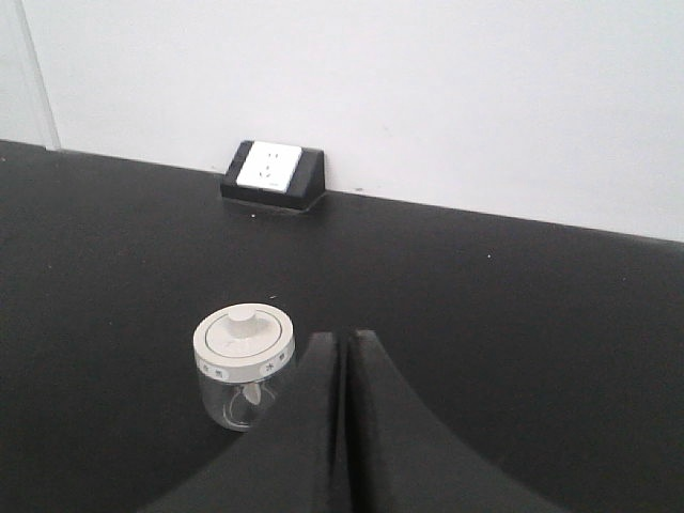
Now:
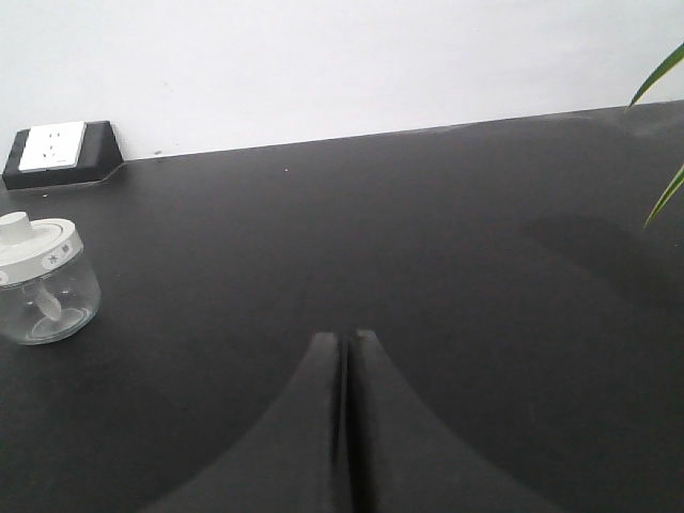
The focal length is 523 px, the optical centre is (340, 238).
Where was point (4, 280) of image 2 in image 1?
[225, 377]
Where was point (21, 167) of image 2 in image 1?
[239, 180]
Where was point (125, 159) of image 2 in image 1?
[327, 189]
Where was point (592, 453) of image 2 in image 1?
out of view
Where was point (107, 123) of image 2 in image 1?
[321, 153]
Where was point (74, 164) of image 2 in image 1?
[284, 190]
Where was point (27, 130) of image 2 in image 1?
[250, 143]
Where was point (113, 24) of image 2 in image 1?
[354, 64]
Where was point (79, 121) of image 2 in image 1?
[297, 146]
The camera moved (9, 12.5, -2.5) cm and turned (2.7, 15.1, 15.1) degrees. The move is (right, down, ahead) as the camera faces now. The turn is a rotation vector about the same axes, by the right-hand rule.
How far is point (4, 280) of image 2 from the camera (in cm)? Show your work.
In image 1: (225, 377)
Lens distortion: small
Without the rotation = (225, 377) rotated by (-2.7, -15.1, -15.1) degrees = (117, 465)
Shift in y = 465 - 280 = 185 px
Pixels from centre = 465 - 238 = 227 px
Depth = (focal length * move down - pixels from centre * move ahead) / shift = (523 * 12.5 - 227 * (-2.5)) / 185 = (6537.5 - (-567.5)) / 185 = 7105 / 185 = 38.4 cm
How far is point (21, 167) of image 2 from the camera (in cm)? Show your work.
In image 1: (239, 180)
Lens distortion: small
Without the rotation = (239, 180) rotated by (-2.7, -15.1, -15.1) degrees = (77, 251)
Shift in y = 251 - 167 = 84 px
Pixels from centre = 251 - 238 = 13 px
Depth = (focal length * move down - pixels from centre * move ahead) / shift = (523 * 12.5 - 13 * (-2.5)) / 84 = (6537.5 - (-32.5)) / 84 = 6570 / 84 = 78.2 cm
